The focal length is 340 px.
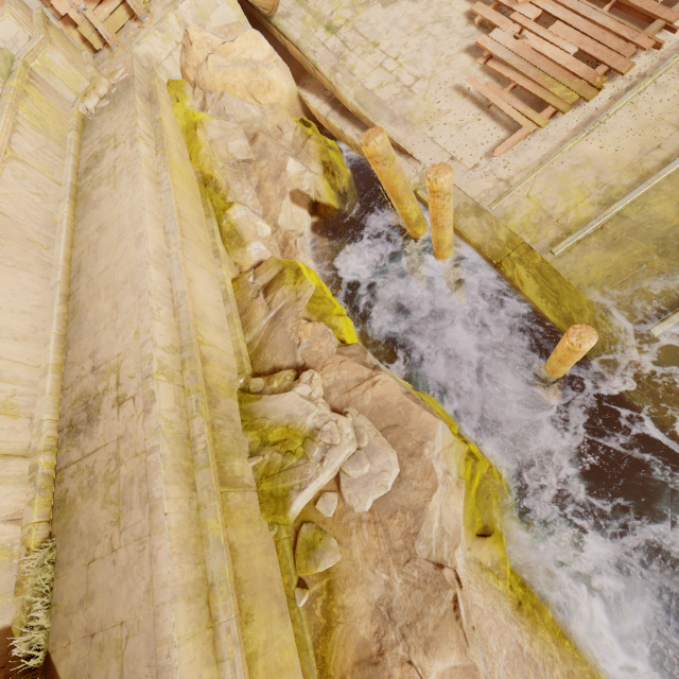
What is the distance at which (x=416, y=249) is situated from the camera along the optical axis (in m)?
7.28

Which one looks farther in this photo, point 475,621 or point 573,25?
point 573,25

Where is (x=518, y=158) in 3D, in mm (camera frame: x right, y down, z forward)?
(3131, -3168, 5945)

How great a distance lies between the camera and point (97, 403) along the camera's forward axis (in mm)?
4055

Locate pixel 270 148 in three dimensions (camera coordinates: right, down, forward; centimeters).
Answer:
(-156, -431, 763)

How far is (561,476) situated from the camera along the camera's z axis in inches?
200

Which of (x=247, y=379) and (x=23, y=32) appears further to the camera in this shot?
(x=23, y=32)

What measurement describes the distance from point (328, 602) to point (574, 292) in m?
5.15

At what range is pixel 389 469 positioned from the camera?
3.91 m

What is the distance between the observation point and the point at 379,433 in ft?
13.8

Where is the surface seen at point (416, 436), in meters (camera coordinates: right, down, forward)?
(0.92, 1.16, 4.07)

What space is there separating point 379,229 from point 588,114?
4.12m

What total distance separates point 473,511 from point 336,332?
3187 mm

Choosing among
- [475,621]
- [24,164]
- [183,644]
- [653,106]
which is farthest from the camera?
[24,164]

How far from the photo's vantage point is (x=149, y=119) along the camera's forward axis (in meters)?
7.18

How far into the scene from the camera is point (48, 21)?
8461 millimetres

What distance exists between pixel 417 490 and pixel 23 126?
9.19 m

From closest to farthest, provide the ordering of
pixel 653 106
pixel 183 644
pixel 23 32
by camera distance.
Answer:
pixel 183 644
pixel 653 106
pixel 23 32

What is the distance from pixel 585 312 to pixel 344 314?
377cm

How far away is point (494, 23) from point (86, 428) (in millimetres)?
9692

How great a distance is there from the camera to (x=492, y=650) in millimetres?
3242

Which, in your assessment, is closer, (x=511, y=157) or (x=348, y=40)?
(x=511, y=157)

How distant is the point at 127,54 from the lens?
27.1ft
